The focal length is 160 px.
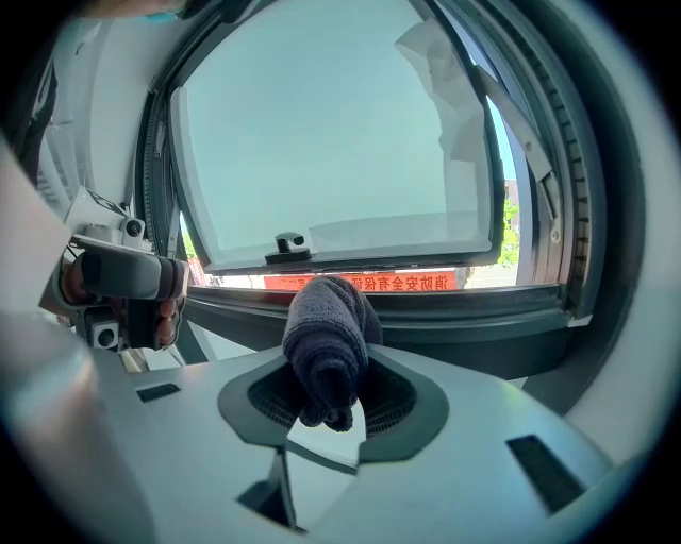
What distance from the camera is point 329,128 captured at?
23.2 cm

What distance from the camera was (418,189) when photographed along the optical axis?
0.23m

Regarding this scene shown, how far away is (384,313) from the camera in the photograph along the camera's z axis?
126 millimetres

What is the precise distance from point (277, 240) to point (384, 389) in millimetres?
317

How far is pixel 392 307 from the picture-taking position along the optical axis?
0.13 metres

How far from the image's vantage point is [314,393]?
71 mm

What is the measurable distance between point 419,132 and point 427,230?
0.16 meters

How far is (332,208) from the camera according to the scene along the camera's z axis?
0.30 meters

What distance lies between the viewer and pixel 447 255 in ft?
0.73

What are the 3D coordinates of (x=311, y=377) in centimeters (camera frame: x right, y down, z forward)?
(-1.4, 5.3, 6.7)

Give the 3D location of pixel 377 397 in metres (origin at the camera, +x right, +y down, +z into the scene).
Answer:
(0.020, 0.072, 0.073)

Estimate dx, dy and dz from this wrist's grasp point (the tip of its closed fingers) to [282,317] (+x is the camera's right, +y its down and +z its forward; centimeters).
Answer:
(-5.0, -0.5, 4.2)

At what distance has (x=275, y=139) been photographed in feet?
0.88

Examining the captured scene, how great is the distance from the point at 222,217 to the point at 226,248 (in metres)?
0.10

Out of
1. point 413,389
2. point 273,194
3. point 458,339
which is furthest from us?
point 273,194

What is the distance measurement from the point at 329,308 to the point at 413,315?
7.6cm

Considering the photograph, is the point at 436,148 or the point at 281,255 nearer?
the point at 436,148

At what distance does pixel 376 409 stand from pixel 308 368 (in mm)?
51

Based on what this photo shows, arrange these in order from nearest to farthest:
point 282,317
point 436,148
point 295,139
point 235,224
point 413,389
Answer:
point 413,389
point 282,317
point 436,148
point 295,139
point 235,224

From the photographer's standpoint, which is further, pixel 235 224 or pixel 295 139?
pixel 235 224

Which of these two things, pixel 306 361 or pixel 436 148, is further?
pixel 436 148

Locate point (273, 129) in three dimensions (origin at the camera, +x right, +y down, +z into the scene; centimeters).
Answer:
(-13.7, -28.8, 25.7)

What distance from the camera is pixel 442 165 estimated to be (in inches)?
7.98

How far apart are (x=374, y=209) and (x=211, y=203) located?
1.573ft

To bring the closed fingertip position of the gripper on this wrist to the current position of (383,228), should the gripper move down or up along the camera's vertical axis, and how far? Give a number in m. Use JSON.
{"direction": "up", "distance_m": 0.124}

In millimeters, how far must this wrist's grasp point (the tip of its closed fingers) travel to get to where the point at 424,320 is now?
73

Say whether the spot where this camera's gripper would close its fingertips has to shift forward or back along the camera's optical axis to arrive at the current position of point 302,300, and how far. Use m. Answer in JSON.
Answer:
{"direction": "back", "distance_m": 0.023}
